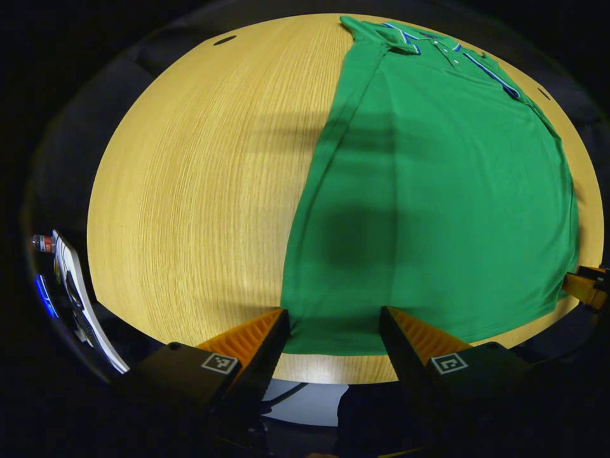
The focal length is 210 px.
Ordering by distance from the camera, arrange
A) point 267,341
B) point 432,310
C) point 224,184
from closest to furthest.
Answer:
1. point 267,341
2. point 432,310
3. point 224,184

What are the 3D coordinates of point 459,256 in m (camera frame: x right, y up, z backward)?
(0.116, -0.024, -0.121)

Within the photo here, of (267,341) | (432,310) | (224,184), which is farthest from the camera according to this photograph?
(224,184)

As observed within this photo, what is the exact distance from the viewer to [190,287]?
0.493ft

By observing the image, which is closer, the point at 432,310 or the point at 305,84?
the point at 432,310

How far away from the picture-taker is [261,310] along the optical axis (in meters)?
0.141

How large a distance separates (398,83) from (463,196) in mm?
147

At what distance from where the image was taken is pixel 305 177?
0.145 metres

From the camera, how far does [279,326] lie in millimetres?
116

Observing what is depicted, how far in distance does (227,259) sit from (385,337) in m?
0.131

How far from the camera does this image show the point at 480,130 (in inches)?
4.88

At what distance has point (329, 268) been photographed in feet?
0.441

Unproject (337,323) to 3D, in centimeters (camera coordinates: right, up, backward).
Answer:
(2.0, -7.6, -12.9)

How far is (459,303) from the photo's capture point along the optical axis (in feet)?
0.384

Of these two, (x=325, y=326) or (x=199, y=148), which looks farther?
(x=199, y=148)

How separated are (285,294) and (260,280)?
0.071ft

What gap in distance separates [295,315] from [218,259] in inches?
2.96

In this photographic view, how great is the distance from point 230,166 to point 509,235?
10.14 inches

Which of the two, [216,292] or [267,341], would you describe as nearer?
[267,341]

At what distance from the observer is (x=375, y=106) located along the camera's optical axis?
0.141m

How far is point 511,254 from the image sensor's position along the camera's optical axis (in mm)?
112

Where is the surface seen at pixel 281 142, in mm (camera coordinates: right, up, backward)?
(-21, 78, -149)

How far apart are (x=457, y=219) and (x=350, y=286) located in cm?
10.1
